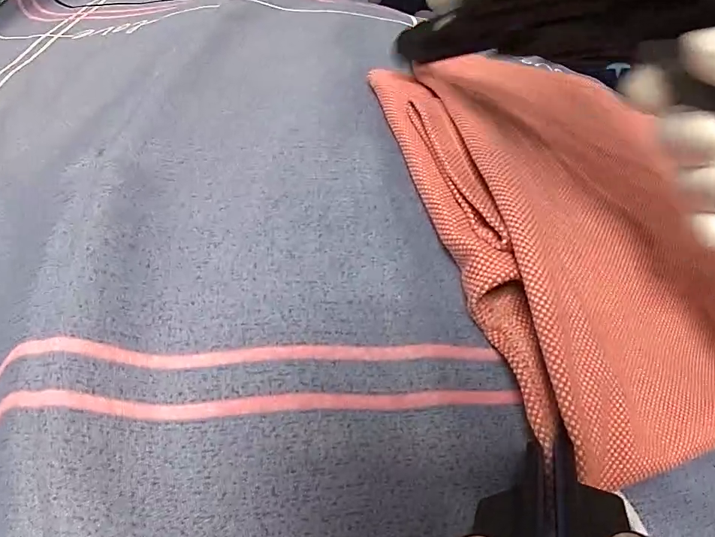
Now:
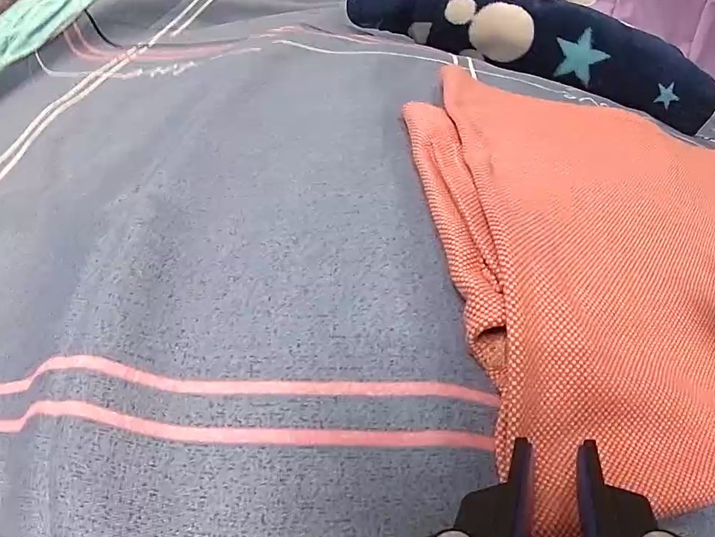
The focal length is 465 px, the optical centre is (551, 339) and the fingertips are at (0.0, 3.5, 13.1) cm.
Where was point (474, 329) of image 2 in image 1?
[479, 288]
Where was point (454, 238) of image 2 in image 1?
[441, 202]
